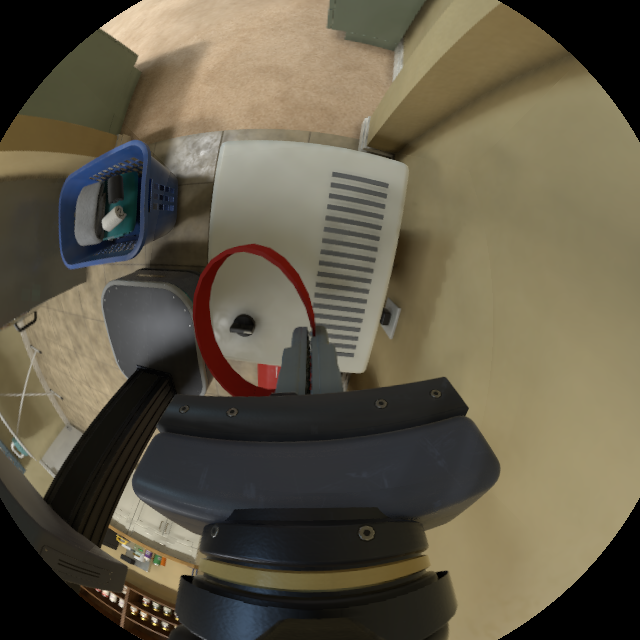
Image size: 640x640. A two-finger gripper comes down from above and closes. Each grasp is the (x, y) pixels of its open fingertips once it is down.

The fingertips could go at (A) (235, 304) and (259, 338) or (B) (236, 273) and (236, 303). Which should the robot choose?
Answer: A

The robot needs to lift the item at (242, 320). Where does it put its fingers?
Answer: [[226, 320], [263, 329]]

